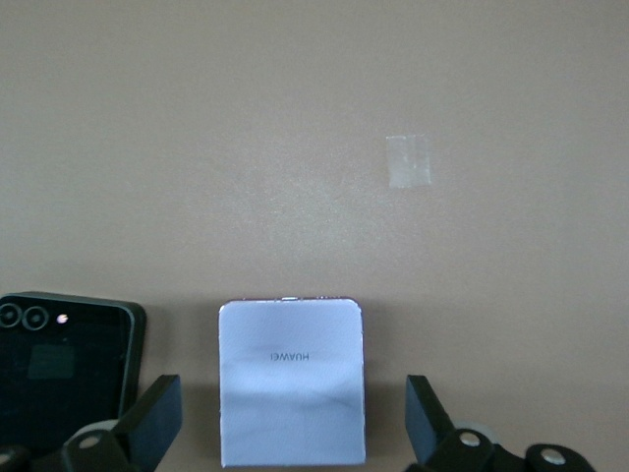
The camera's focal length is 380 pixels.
Prompt: Which is closer to where the photo was taken from, the spot at 413,392 or the spot at 82,341?
Response: the spot at 413,392

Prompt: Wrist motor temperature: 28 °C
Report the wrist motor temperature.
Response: 28 °C

Prompt: Tell me the distance from the viewpoint to the spot at 57,444. [centimetres]
Response: roughly 19.3 centimetres

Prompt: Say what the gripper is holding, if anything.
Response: Nothing; its fingers are open.

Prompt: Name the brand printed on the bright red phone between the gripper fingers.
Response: The phone between the fingers is pale lilac, not bright red, and it reads HUAWEI.

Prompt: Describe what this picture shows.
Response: A pale lilac Huawei phone and a glossy black phone lie on a plain beige surface with a piece of clear tape on it, with two black gripper fingers at the bottom of the view.

Prompt: Compute the depth of the black phone at 60,369 in camera coordinates. [centimetres]
Response: roughly 19.4 centimetres

